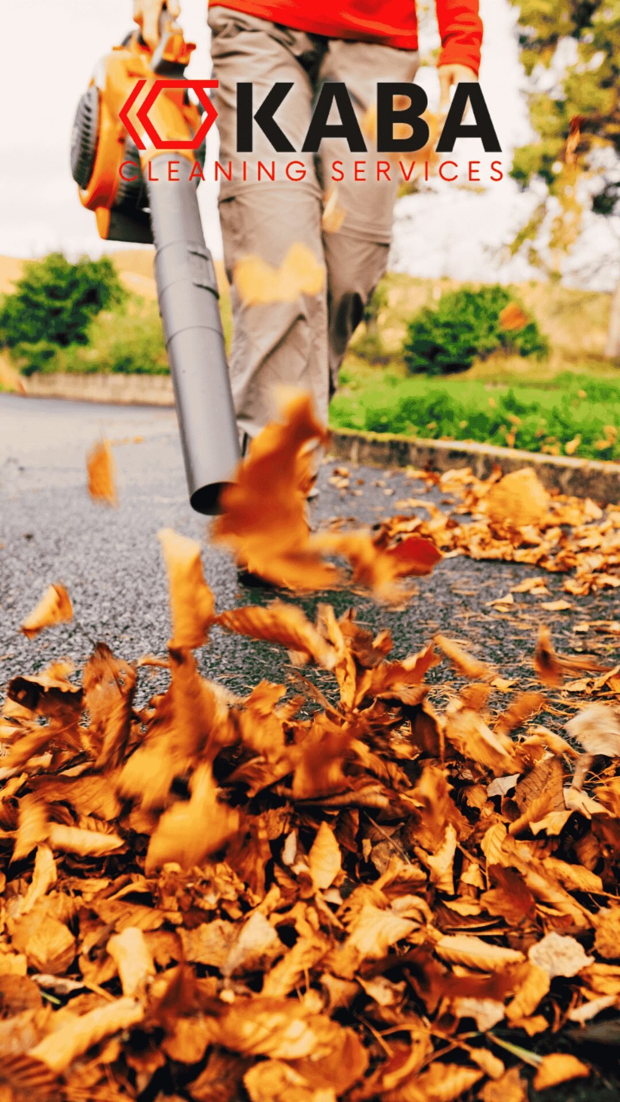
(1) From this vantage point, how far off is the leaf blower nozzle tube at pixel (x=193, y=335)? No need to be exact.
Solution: Around 7 ft.
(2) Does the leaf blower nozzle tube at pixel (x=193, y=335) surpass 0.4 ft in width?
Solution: Nope.
